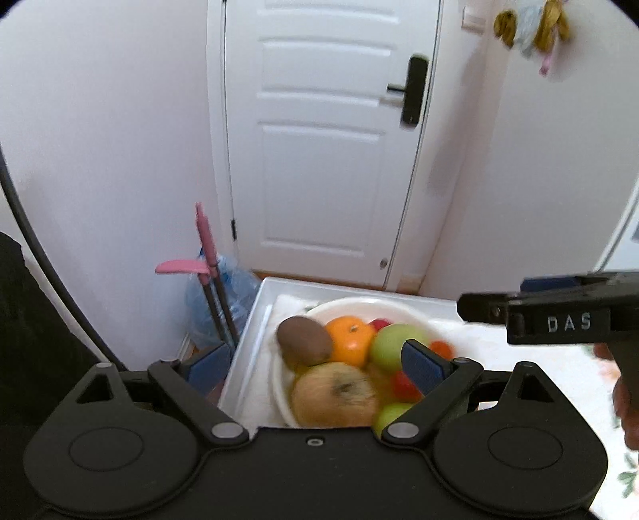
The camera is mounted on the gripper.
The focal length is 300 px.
Input: What depth would a depth sensor at the camera report for the point at column 141, row 365?
Output: I'd estimate 31.7 inches.
Input: I want to know how far the point at column 491, row 455 is from the camera.
Output: I'd say 1.8 inches.
Input: What's the length of the vector from the point at column 75, row 257 to the point at column 491, row 455?
Output: Around 28.8 inches.
Input: What's the camera depth reading for the point at column 239, row 172?
Output: I'd estimate 47.0 inches.
